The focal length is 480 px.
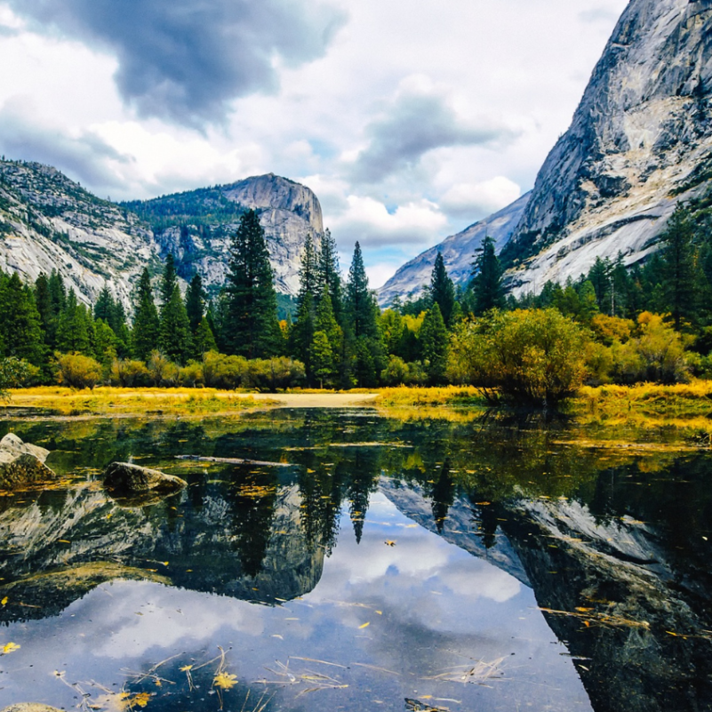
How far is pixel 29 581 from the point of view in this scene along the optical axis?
510 centimetres

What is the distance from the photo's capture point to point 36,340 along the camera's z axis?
58.2m

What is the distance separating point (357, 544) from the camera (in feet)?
22.5

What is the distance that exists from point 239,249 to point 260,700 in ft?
220

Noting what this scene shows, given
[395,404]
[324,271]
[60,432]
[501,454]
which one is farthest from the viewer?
[324,271]

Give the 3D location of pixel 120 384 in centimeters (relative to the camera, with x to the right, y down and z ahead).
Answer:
(-2850, 352, 5629)

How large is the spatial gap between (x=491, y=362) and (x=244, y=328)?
4109cm

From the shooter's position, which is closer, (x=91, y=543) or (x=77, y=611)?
(x=77, y=611)

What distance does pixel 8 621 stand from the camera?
13.8 ft

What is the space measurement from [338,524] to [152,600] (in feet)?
11.5

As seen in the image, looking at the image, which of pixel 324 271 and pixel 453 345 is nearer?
pixel 453 345

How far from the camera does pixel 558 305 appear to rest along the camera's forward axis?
70.6m

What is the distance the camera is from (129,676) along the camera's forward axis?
3.49 meters

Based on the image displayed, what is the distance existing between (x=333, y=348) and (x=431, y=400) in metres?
21.8

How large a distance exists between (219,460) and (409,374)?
49.2 m

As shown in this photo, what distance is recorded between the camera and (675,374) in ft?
145

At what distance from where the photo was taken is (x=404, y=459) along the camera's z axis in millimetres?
14118

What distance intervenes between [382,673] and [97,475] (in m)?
9.54

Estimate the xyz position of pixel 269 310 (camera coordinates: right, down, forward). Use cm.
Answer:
(-1156, -585, 6399)

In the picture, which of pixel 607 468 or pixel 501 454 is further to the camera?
pixel 501 454

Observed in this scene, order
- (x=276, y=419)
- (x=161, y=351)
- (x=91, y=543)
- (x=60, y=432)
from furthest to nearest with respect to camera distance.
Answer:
(x=161, y=351)
(x=276, y=419)
(x=60, y=432)
(x=91, y=543)

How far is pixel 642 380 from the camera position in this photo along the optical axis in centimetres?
4579

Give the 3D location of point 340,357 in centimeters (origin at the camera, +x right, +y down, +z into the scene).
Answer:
(-202, 39, 6055)
